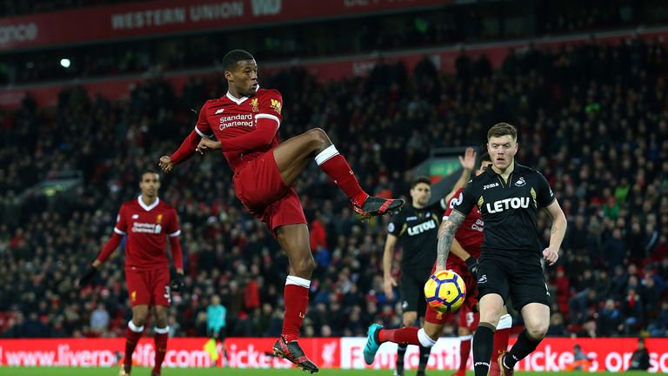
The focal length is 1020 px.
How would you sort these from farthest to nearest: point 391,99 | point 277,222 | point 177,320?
point 391,99 > point 177,320 > point 277,222

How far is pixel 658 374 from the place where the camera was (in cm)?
1409

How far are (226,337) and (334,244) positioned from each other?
419 cm

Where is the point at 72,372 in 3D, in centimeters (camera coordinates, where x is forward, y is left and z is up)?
(1611, 413, -292)

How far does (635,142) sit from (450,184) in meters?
8.91

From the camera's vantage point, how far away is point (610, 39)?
102 feet

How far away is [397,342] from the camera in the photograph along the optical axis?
11.6 metres

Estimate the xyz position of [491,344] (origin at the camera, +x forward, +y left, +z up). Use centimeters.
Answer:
(916, -142, -140)

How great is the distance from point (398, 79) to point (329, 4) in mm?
6015

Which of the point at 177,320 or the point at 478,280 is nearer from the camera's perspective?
the point at 478,280

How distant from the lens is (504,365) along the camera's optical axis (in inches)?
381

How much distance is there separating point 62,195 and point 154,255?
21781mm

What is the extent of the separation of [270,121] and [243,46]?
31.7 meters

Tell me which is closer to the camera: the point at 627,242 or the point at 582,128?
the point at 627,242

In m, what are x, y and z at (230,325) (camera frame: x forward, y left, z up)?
(23.23, 2.35, -3.12)

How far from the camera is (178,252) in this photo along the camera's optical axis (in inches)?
556

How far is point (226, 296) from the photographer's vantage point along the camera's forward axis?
2430 cm

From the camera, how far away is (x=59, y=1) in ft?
137

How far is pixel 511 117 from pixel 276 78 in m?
9.94

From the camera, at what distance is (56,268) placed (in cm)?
2970

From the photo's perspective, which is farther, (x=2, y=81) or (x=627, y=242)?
(x=2, y=81)

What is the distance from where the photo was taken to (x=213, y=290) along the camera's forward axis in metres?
24.7

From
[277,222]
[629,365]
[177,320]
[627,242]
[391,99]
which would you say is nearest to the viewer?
[277,222]
